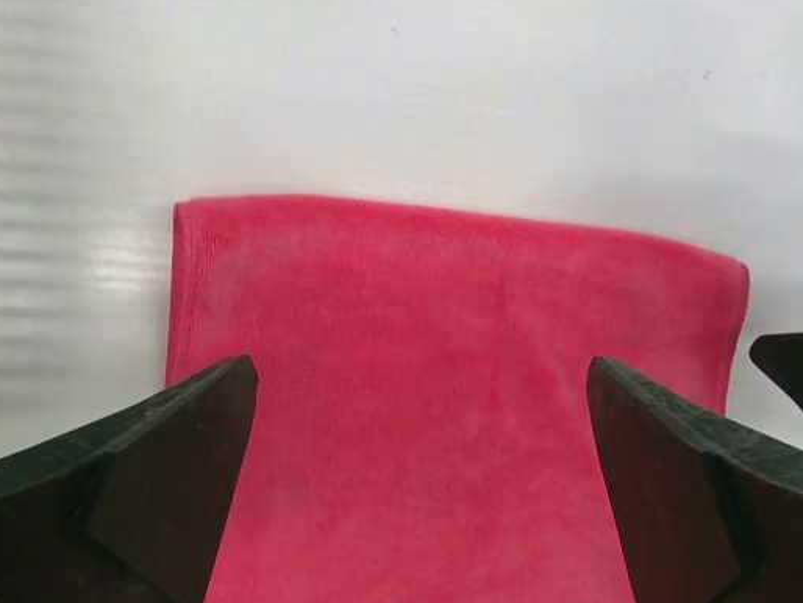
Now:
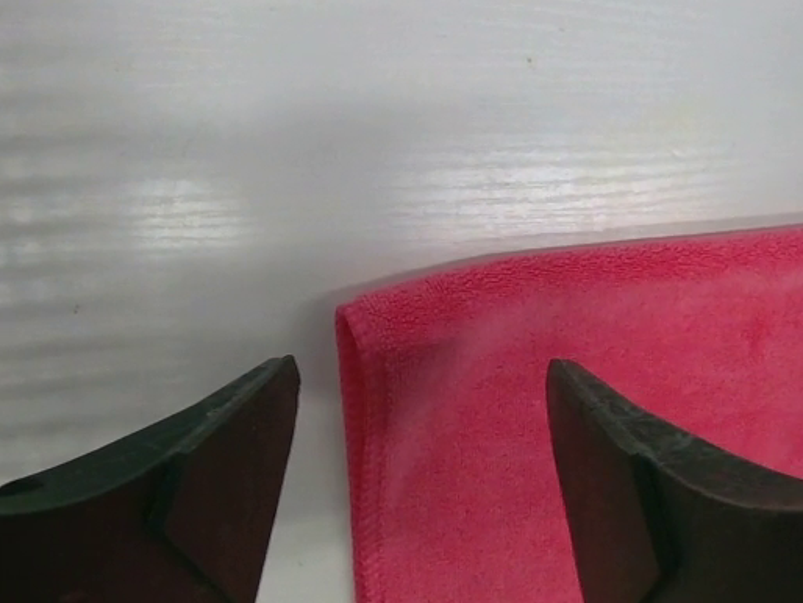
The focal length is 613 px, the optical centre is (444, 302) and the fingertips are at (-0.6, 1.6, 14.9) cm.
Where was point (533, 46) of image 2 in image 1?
[398, 21]
